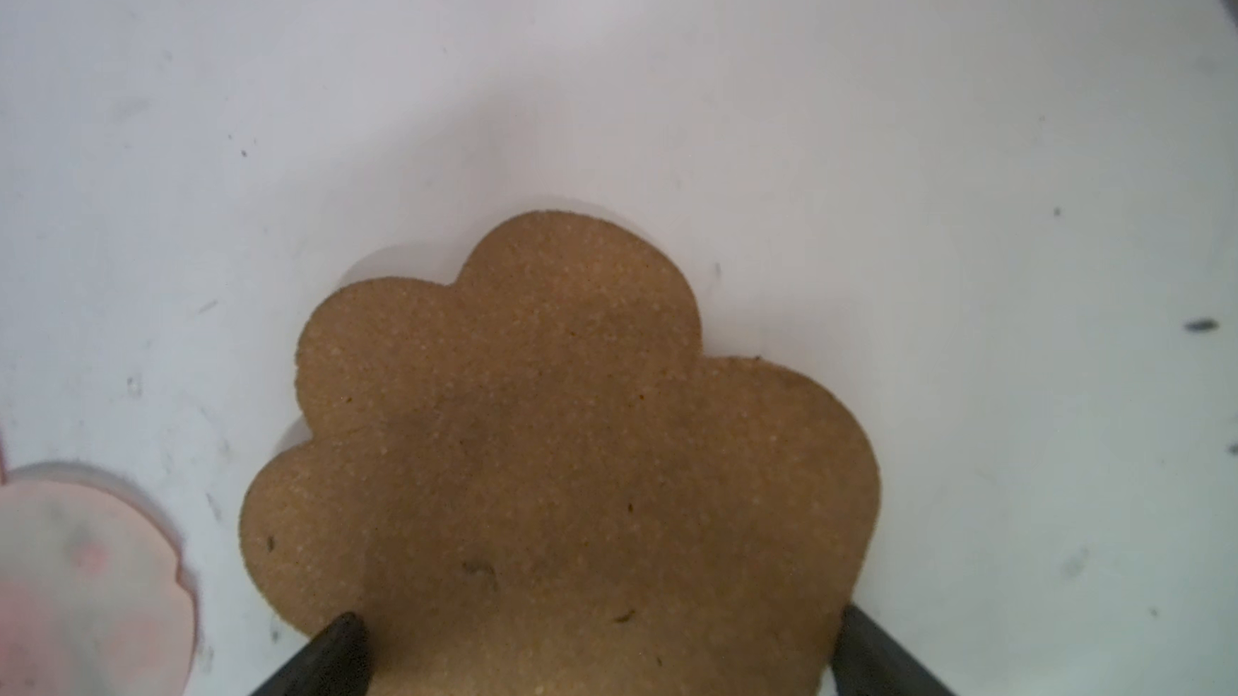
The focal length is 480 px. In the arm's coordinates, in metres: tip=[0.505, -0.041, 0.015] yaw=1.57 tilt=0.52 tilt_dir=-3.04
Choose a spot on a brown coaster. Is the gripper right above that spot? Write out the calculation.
Brown coaster: pixel (584, 509)
Spot straight below the gripper: (600, 633)
Error right in the picture ≈ -0.002 m
Error up in the picture ≈ 0.024 m
Picture right, in the arm's axes = (cos(yaw), sin(yaw)) = (cos(1.57), sin(1.57)) = (0.001, 1.000)
Picture up, in the arm's axes = (-sin(yaw), cos(yaw)) = (-1.000, 0.001)
Move = error right × picture right + error up × picture up = -0.002 × (0.001, 1.000) + 0.024 × (-1.000, 0.001) = (-0.024, -0.002) m
Target = tip + move = (0.505, -0.041) + (-0.024, -0.002) = (0.481, -0.043) m
Distance to move = √((-0.024)² + (-0.002)²) = 0.024 m
Lined up (within 0.02 m)? 0.024 ≥ 0.02, so no
